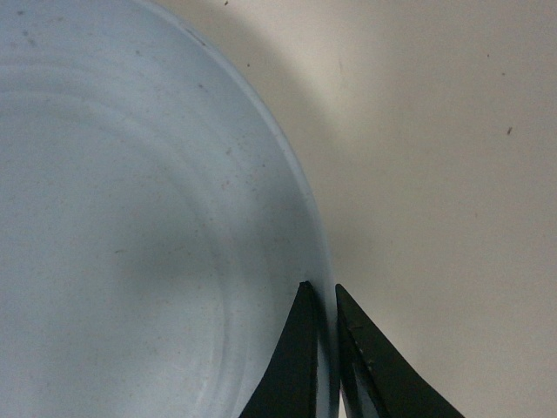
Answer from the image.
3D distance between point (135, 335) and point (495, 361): 12 centimetres
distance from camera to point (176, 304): 11 centimetres
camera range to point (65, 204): 11 centimetres
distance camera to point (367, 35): 12 centimetres
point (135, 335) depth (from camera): 11 centimetres
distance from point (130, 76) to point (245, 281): 8 centimetres
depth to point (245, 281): 11 centimetres
